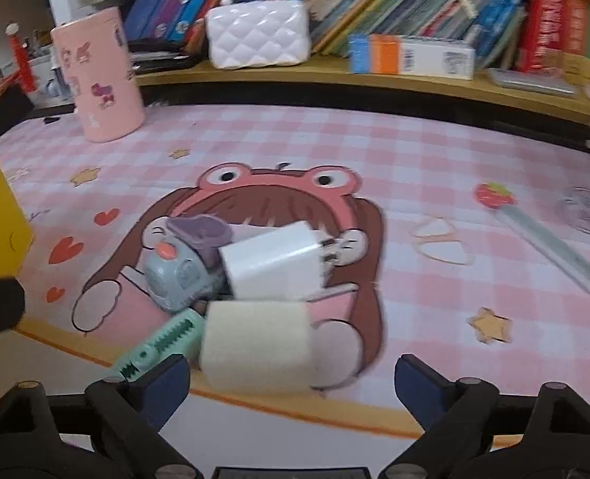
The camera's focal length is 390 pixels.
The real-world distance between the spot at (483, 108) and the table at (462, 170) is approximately 15.1 centimeters.
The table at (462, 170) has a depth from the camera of 33.6 centimeters.
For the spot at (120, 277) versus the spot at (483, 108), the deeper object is the spot at (483, 108).
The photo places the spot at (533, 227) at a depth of 26.7 centimeters.
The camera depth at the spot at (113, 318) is 23.3 centimeters.
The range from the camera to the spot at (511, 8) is 37.0 centimeters.
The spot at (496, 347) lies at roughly 19.7 centimeters from the camera.
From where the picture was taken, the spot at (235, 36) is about 44.3 centimeters away.
